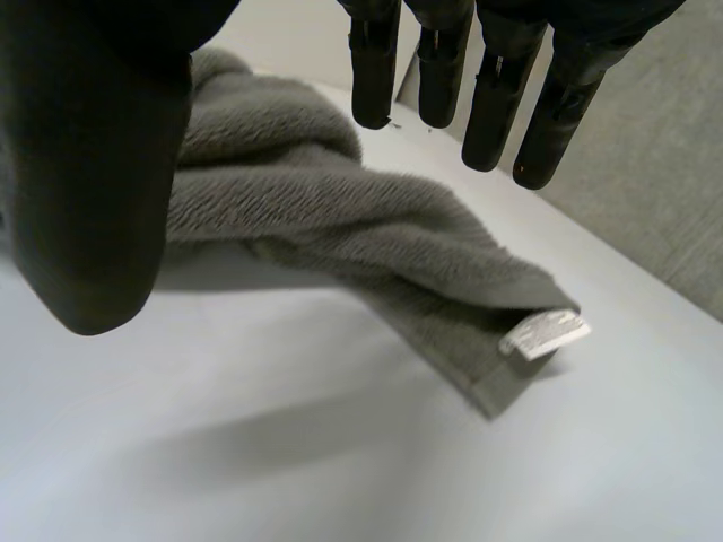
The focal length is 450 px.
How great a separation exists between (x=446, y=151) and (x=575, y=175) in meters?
0.185

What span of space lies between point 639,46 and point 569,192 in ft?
0.627

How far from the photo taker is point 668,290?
0.518 m

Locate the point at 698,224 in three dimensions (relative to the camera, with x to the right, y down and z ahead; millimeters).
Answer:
(391, -49, 505)

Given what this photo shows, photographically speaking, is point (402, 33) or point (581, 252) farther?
point (402, 33)

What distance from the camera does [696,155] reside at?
503 millimetres

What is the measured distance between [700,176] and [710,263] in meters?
0.099

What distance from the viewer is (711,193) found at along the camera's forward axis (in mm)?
494

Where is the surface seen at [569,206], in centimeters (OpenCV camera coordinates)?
(29.8, -8.6, 62.2)

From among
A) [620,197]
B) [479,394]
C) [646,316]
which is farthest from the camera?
[620,197]

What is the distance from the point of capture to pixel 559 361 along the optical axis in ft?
1.061

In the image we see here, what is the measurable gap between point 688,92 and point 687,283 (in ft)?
0.726

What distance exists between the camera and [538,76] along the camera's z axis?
648 millimetres

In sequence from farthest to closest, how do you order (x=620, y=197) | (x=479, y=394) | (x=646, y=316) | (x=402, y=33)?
(x=402, y=33), (x=620, y=197), (x=646, y=316), (x=479, y=394)

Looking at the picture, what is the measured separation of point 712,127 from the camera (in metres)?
0.490

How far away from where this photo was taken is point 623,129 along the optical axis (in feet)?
1.846

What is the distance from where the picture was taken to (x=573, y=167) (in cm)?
61.6

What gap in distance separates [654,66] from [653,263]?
0.784ft

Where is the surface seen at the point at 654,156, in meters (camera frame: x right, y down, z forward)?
(0.361, -0.135, 0.536)

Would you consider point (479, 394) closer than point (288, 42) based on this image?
Yes

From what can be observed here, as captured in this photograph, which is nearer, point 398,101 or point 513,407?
point 513,407

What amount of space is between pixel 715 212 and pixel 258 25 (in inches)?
25.71

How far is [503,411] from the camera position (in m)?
0.266
